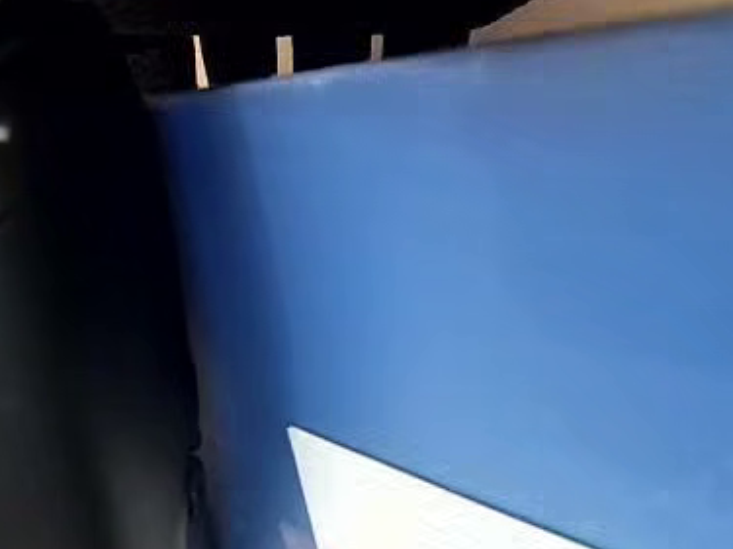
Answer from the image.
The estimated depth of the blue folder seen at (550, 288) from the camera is six centimetres.
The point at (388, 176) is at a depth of six centimetres.
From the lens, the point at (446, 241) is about six centimetres away.
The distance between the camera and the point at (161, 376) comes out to seven centimetres.
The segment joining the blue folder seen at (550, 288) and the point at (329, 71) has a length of three centimetres.
